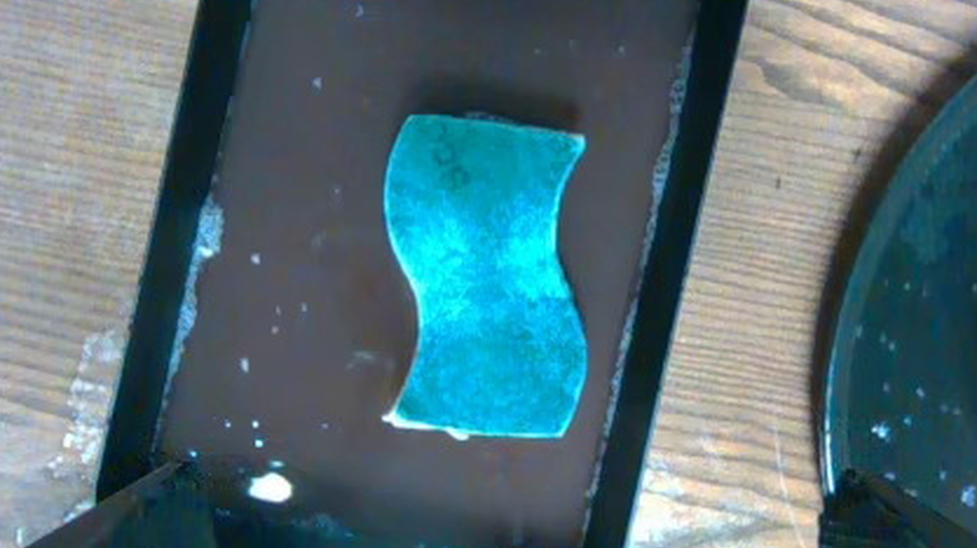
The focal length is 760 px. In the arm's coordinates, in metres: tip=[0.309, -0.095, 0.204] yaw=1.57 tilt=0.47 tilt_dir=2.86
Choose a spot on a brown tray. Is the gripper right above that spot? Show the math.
Brown tray: pixel (326, 73)
Where the gripper would land: (442, 319)
Gap right in the image ≈ -0.046 m
Gap up in the image ≈ 0.095 m
Image right, in the arm's axes = (cos(yaw), sin(yaw)) = (cos(1.57), sin(1.57)) = (0.001, 1.000)
Image up, in the arm's axes = (-sin(yaw), cos(yaw)) = (-1.000, 0.001)
Move = gap right * image right + gap up * image up = -0.046 * (0.001, 1.000) + 0.095 * (-1.000, 0.001) = (-0.095, -0.046) m
Target = tip + move = (0.309, -0.095) + (-0.095, -0.046) = (0.214, -0.141) m
Length of the move = sqrt((-0.095)^2 + (-0.046)^2) = 0.106 m
Lined up (within 0.02 m)? 0.106 >= 0.02, so no
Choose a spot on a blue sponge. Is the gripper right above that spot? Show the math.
Blue sponge: pixel (486, 275)
Where the gripper would land: (442, 319)
Gap right in the image ≈ 0.017 m
Gap up in the image ≈ 0.017 m
Image right, in the arm's axes = (cos(yaw), sin(yaw)) = (cos(1.57), sin(1.57)) = (0.001, 1.000)
Image up, in the arm's axes = (-sin(yaw), cos(yaw)) = (-1.000, 0.001)
Move = gap right * image right + gap up * image up = 0.017 * (0.001, 1.000) + 0.017 * (-1.000, 0.001) = (-0.017, 0.017) m
Target = tip + move = (0.309, -0.095) + (-0.017, 0.017) = (0.292, -0.078) m
Length of the move = sqrt((-0.017)^2 + 0.017^2) = 0.024 m
Lined up (within 0.02 m)? 0.024 >= 0.02, so no
